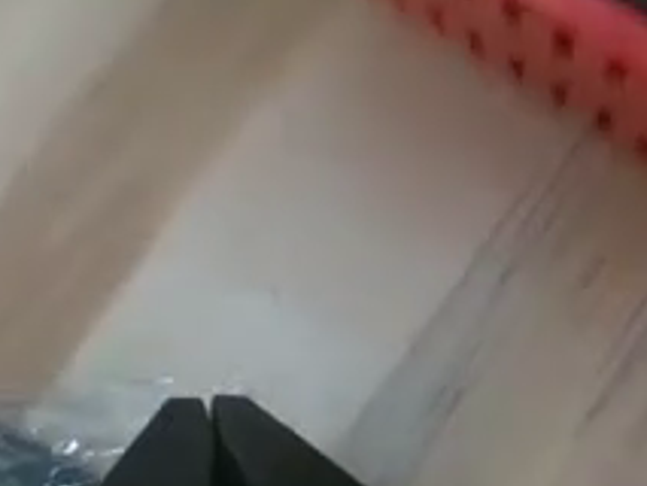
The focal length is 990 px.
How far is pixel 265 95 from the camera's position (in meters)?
0.168

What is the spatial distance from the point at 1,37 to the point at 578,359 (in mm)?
113

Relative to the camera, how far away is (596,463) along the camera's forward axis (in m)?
0.150

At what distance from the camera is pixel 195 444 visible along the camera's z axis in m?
0.091

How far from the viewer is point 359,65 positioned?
168 mm

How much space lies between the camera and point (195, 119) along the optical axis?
16.9cm

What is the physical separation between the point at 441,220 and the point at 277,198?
2.6cm

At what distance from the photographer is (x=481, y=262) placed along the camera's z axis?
15.8 cm

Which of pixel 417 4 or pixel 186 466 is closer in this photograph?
pixel 186 466

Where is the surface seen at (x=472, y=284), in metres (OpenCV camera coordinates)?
(0.022, 0.006, 0.157)

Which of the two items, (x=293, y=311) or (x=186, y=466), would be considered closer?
(x=186, y=466)

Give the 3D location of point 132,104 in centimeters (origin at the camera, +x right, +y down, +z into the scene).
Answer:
(-3.4, -2.4, 17.1)

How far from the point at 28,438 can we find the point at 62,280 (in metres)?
0.027

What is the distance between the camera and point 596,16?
4.20 inches

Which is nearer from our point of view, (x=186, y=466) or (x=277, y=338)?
(x=186, y=466)

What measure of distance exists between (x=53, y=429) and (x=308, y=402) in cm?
4.2

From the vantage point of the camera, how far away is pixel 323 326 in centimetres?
15.8

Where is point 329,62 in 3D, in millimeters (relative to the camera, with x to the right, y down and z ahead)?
(0, -30, 168)

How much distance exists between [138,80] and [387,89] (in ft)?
0.141

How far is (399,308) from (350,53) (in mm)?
44

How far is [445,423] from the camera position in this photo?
0.153m
